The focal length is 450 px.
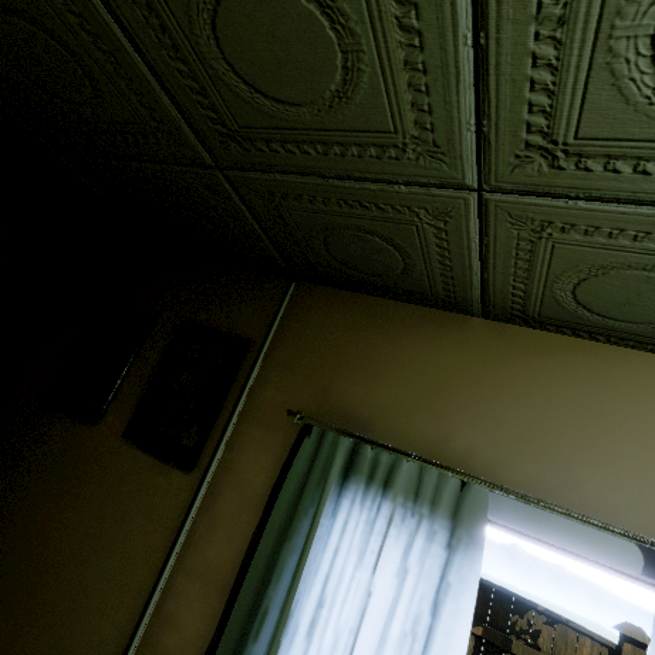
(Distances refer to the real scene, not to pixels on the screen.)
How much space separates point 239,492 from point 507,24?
2.01 metres

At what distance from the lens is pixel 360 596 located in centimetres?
179

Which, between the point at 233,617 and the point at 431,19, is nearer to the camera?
the point at 431,19

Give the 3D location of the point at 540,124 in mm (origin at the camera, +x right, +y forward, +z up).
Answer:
(511, 1059, 491)

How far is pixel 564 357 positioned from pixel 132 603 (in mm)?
2136

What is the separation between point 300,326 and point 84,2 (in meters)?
1.62

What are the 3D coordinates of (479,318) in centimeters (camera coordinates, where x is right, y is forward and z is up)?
(71, 214, 5)

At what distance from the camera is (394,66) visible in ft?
3.42

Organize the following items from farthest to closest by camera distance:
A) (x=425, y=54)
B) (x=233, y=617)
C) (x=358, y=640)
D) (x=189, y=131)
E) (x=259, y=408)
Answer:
1. (x=259, y=408)
2. (x=233, y=617)
3. (x=358, y=640)
4. (x=189, y=131)
5. (x=425, y=54)

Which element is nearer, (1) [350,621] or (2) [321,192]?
(2) [321,192]

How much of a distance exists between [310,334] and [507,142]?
1.44 m

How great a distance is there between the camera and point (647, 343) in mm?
1824

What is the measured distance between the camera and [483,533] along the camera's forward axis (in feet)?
5.80

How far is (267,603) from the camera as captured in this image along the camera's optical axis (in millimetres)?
1879

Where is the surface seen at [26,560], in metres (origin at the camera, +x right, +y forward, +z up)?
(-1.48, 2.32, -1.13)

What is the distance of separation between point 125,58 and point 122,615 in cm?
222

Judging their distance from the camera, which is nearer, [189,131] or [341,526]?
[189,131]

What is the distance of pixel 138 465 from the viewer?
2.36 meters

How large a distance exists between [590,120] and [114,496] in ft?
8.14

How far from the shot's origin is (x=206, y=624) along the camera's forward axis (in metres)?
1.97

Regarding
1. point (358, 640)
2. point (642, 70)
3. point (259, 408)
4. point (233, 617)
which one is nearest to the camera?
point (642, 70)

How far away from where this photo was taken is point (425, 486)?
1.88m

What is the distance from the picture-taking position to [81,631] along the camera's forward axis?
2.11 m
